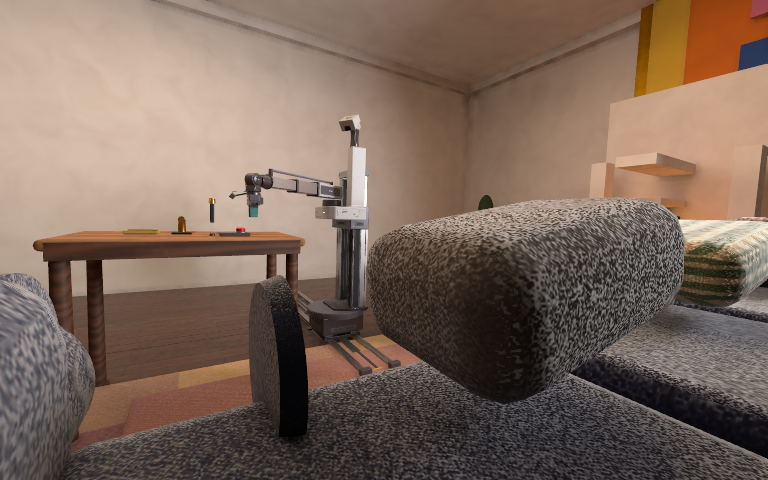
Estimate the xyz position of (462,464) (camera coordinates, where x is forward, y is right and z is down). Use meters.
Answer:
(0.346, 0.084, 0.241)

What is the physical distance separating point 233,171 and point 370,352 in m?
3.09

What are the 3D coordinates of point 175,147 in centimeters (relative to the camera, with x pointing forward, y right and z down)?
(373.9, -242.2, -107.4)

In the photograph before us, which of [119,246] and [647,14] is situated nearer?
[119,246]

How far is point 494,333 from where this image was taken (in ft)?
0.93

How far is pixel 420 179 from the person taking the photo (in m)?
5.56

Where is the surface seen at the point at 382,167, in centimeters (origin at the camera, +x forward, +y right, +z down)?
(516.0, -2.4, -116.2)

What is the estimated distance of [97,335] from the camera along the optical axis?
166.3cm

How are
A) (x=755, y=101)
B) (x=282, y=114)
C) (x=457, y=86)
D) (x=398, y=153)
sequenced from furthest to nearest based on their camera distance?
(x=457, y=86), (x=398, y=153), (x=282, y=114), (x=755, y=101)

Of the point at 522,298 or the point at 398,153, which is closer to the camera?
the point at 522,298

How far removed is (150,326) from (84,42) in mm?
3028

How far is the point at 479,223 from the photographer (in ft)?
1.26

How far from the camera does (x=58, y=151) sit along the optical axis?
10.642 feet

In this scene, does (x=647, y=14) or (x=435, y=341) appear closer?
(x=435, y=341)

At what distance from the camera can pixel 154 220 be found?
3691 millimetres

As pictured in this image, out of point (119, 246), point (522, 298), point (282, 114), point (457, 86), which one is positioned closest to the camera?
point (522, 298)

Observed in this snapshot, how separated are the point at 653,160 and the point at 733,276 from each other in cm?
255.1

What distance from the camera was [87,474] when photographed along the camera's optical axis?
0.32 m

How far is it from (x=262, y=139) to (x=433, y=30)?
2620 mm

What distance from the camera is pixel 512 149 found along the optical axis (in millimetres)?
5197

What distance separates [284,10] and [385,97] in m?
1.81

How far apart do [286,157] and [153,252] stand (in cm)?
329.5

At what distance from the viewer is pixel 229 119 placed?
3999mm
